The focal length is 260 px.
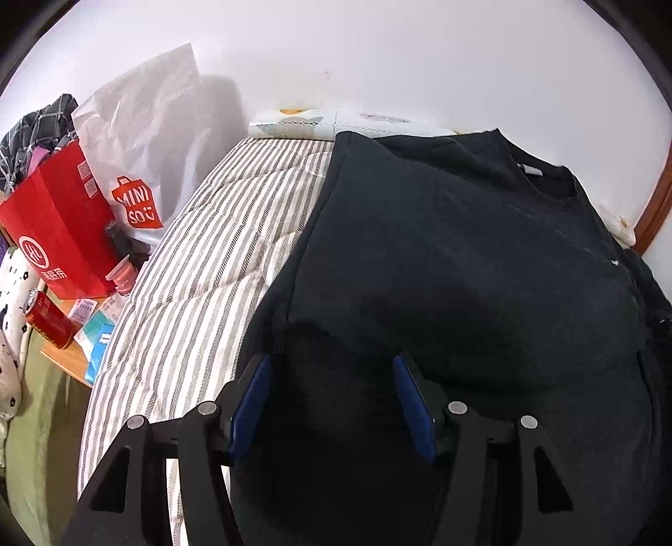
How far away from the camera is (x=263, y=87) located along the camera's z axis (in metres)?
0.278

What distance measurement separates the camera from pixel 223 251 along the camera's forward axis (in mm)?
177

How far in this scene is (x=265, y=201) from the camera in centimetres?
21.3

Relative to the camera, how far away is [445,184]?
202mm

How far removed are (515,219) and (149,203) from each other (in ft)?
1.490

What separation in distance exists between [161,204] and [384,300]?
1.103 feet

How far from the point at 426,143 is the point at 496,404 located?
266mm

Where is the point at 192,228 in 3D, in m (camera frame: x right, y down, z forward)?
(-0.118, -0.054, 0.191)

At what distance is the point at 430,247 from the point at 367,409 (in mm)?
107

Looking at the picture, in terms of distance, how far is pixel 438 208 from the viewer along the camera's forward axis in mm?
182

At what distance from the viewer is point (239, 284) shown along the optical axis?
6.35 inches

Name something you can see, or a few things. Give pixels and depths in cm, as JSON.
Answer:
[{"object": "black sweatshirt", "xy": [462, 251], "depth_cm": 16.1}, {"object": "striped bed", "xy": [201, 269], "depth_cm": 16.7}]

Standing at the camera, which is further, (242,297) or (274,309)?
(242,297)

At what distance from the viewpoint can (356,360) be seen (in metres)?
0.124

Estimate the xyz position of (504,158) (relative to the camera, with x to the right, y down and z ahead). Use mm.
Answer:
(223, -177, 251)

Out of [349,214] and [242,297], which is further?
[349,214]

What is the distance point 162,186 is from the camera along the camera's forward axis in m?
0.278

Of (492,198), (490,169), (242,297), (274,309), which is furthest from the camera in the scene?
(490,169)
